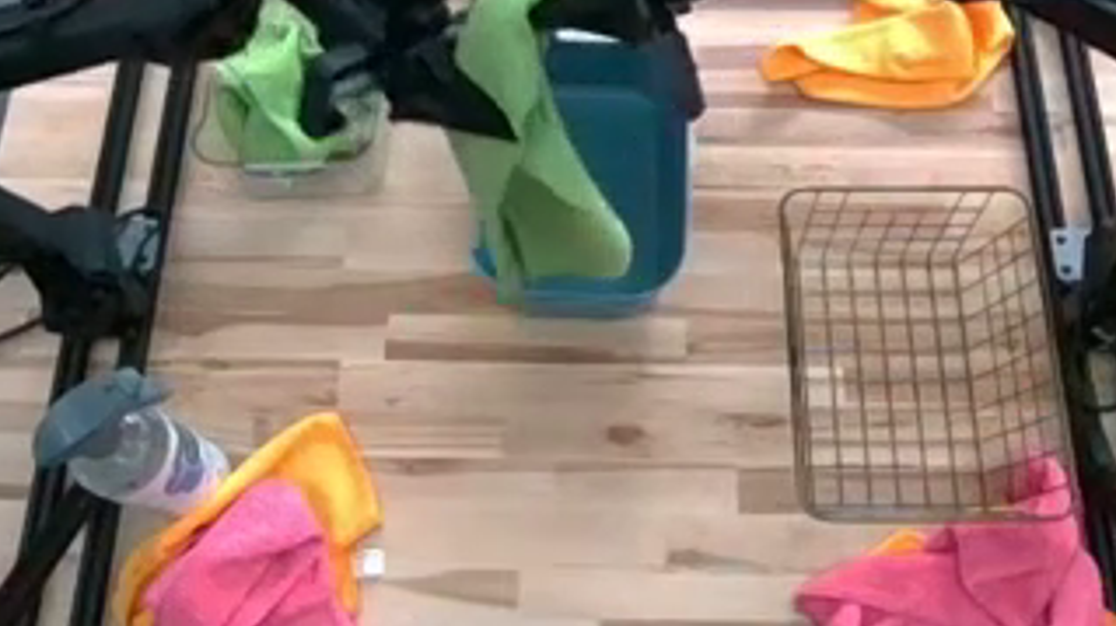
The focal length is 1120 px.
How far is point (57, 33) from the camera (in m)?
0.662
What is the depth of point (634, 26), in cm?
60.5
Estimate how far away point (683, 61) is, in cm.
57.0
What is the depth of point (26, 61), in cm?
66.2
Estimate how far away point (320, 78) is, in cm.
59.8
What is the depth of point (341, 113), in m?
0.656
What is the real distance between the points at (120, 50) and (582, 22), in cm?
29.0
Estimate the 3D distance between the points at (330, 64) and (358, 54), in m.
0.019
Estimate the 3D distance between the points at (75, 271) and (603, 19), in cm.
52.2
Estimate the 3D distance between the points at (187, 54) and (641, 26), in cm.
29.4
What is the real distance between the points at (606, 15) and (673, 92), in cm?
8.5
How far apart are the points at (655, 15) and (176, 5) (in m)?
0.292
